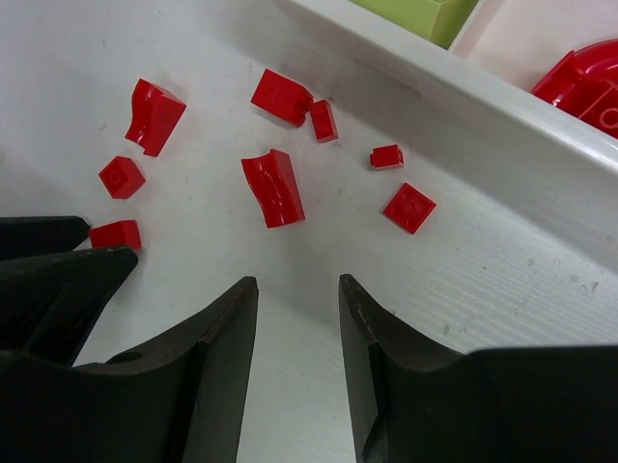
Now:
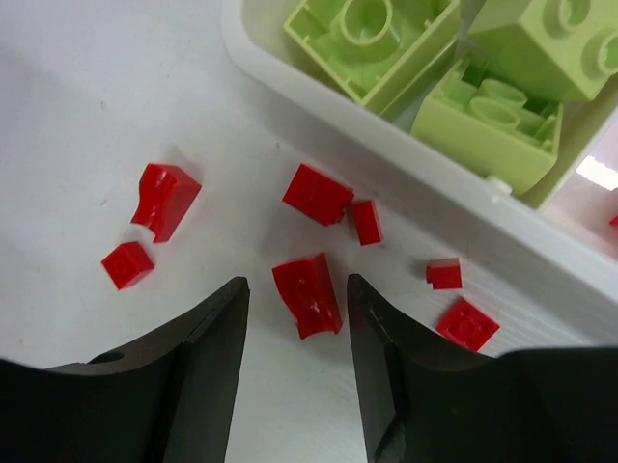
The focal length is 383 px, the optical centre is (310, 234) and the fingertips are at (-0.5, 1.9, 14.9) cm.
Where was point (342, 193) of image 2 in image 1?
[301, 94]
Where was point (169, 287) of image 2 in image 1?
[159, 198]
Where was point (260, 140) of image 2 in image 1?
[236, 62]
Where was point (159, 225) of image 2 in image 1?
[149, 139]
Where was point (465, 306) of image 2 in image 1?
[407, 191]
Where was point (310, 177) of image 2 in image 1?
[273, 78]
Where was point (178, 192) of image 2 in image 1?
[164, 104]
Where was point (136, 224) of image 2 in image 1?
[129, 140]
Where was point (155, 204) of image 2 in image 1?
[145, 118]
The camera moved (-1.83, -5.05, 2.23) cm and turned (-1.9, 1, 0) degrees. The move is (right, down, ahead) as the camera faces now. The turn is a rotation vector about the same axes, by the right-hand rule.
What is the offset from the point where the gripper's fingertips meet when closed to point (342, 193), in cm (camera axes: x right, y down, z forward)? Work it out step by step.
In image 1: (301, 94)
Lens distortion: small
Without the rotation = (301, 94) rotated by (1.9, -1, 0) degrees = (294, 79)
Shift in y = 79 - 193 = -114 px
Pixels from centre = 79 - 234 = -155 px
Depth = (focal length * move down - pixels from centre * move ahead) / shift = (383 * (-5.05) - (-155) * 2.23) / (-114) = (-1934.15 - (-345.65)) / (-114) = -1588.5 / (-114) = 13.9 cm
Right of the camera = (x - centre x) * depth / focal length = (342 - 310) * 13.9 / 383 = 1.2 cm
Down from the camera = (y - centre y) * depth / focal length = (193 - 234) * 13.9 / 383 = -1.5 cm
From the fingertips = (right, down, depth) - fingertips = (1.2, -1.5, 13.9) - (-0.5, 1.9, 14.9) = (1.7, -3.4, -1.0) cm
Between the fingers? no
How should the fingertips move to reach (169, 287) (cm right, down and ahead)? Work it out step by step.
In image 1: (159, 198)
Lens distortion: small
Without the rotation = (159, 198) rotated by (1.9, -1, 0) degrees = (151, 185)
Shift in y = 185 - 287 = -102 px
Pixels from centre = 185 - 234 = -49 px
Depth = (focal length * move down - pixels from centre * move ahead) / shift = (383 * (-5.05) - (-49) * 2.23) / (-102) = (-1934.15 - (-109.27)) / (-102) = -1824.88 / (-102) = 17.9 cm
Right of the camera = (x - centre x) * depth / focal length = (169 - 310) * 17.9 / 383 = -6.6 cm
Down from the camera = (y - centre y) * depth / focal length = (287 - 234) * 17.9 / 383 = 2.5 cm
From the fingertips = (right, down, depth) - fingertips = (-6.6, 2.5, 17.9) - (-0.5, 1.9, 14.9) = (-6.1, 0.6, 3.0) cm
Between the fingers? no
